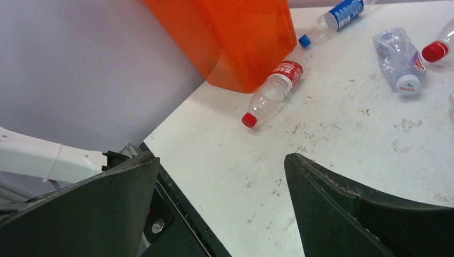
Determine if the red-labelled bottle seen at column 273, row 88 is positioned left of the end effector. Return a boolean.

False

To center the gripper on the bin seen at column 241, row 37, go left or right? Use a full sentence.

In the photo, the bin seen at column 241, row 37 is found to the right of the gripper.

Forward gap along the tool axis between gripper tips and the red-labelled bottle seen at column 273, row 88? Use a full sentence.

The red-labelled bottle seen at column 273, row 88 lies ahead of the gripper tips, along the gripper axis, by 32.8 cm.

How much farther forward along the approach axis is the bin seen at column 241, row 37 than the fingertips? Use a full sentence.

In the pointing direction, the distance still to close between the jaws and the bin seen at column 241, row 37 is 41.9 cm.

